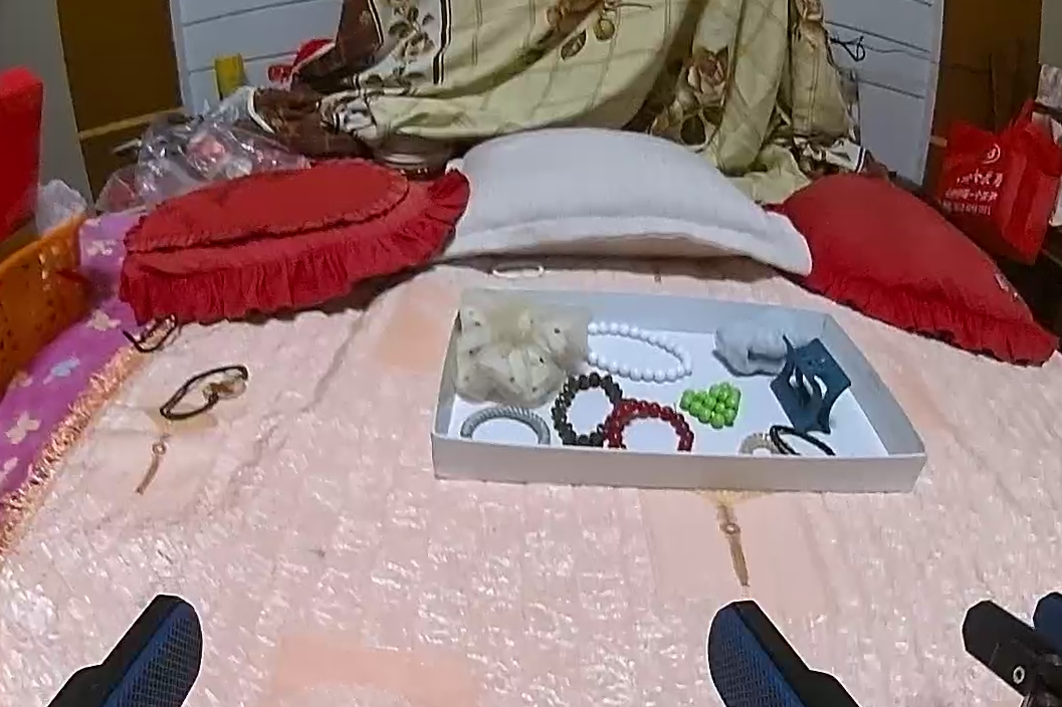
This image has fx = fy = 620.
Input: For someone facing the camera, would it be right to tell them the scrunchie at [523, 357] is on their left compared to the green beads at [715, 403]?
Output: No.
Input: When the green beads at [715, 403] and the gold charm at [156, 460] are slid together sideways, which edge of the gold charm at [156, 460] makes contact, right or left?
Output: Right.
Input: Suppose the gold charm at [156, 460] gets bumped leftward in the photo. Does that move it toward the centre?
Output: No.
